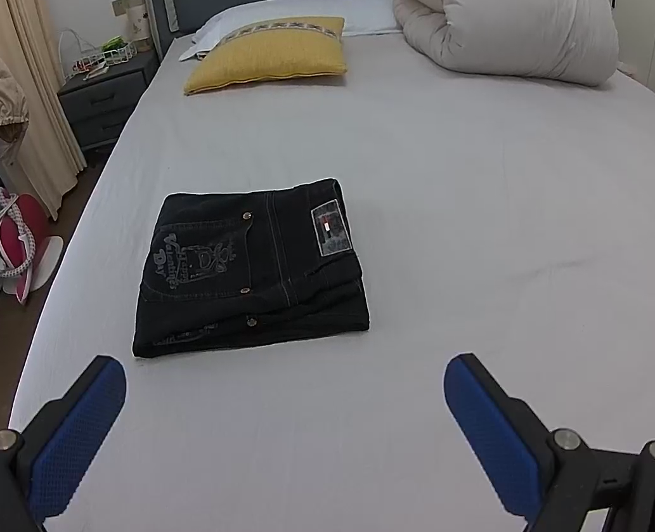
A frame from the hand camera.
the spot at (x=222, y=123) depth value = 71.7 centimetres
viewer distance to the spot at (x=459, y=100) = 72.1 centimetres
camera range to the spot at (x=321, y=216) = 41.7 centimetres
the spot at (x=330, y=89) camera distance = 80.2 centimetres
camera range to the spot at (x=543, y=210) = 47.5 centimetres
